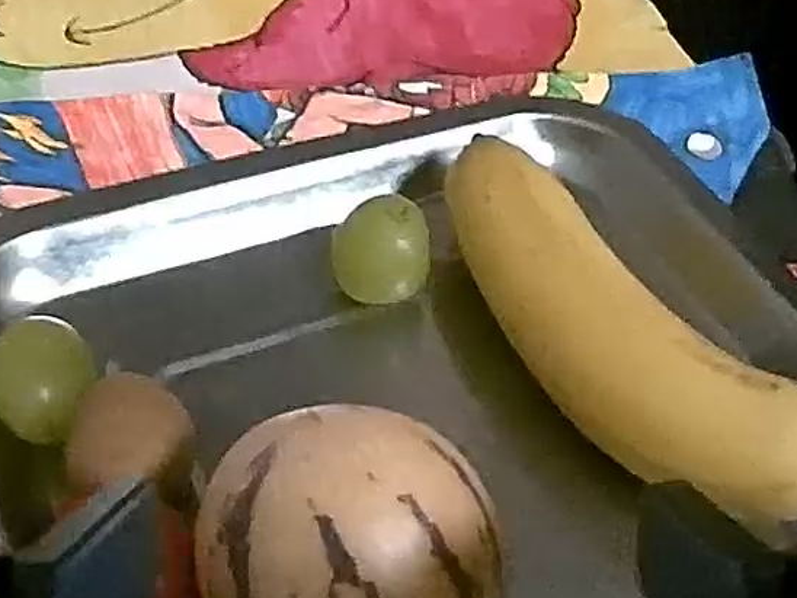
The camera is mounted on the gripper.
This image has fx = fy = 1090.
- Would a finger opening of 1 cm be wide enough for the grape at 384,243?
- No.
- Which way must the grape move to reach the steel tray at 198,275, left or right?
- Left.
- quick one: in the image, would the banana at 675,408 go down or up to get to the grape?
- Up.
